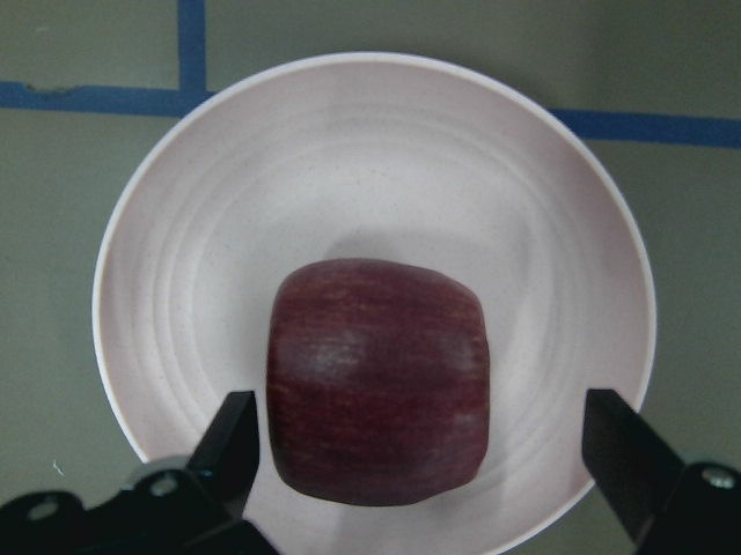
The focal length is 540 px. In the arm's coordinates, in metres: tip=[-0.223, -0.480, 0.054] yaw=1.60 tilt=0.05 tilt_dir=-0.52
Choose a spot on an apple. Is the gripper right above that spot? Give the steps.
Apple: pixel (379, 349)
Where the gripper would land: (419, 406)
Gap right in the image ≈ -0.010 m
Gap up in the image ≈ 0.023 m
Image right, in the arm's axes = (cos(yaw), sin(yaw)) = (cos(1.60), sin(1.60)) = (-0.029, 1.000)
Image up, in the arm's axes = (-sin(yaw), cos(yaw)) = (-1.000, -0.029)
Move = gap right · image right + gap up · image up = -0.010 · (-0.029, 1.000) + 0.023 · (-1.000, -0.029) = (-0.023, -0.011) m
Target = tip + move = (-0.223, -0.480) + (-0.023, -0.011) = (-0.246, -0.491) m
Distance to move = √((-0.023)² + (-0.011)²) = 0.025 m
Lined up (within 0.02 m)? 0.025 ≥ 0.02, so no
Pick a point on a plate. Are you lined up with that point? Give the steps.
Plate: pixel (405, 158)
Where the gripper would land: (419, 406)
Gap right in the image ≈ -0.004 m
Gap up in the image ≈ 0.070 m
Image right, in the arm's axes = (cos(yaw), sin(yaw)) = (cos(1.60), sin(1.60)) = (-0.029, 1.000)
Image up, in the arm's axes = (-sin(yaw), cos(yaw)) = (-1.000, -0.029)
Move = gap right · image right + gap up · image up = -0.004 · (-0.029, 1.000) + 0.070 · (-1.000, -0.029) = (-0.070, -0.006) m
Target = tip + move = (-0.223, -0.480) + (-0.070, -0.006) = (-0.293, -0.486) m
Distance to move = √((-0.070)² + (-0.006)²) = 0.070 m
Lined up (within 0.02 m)? 0.070 ≥ 0.02, so no
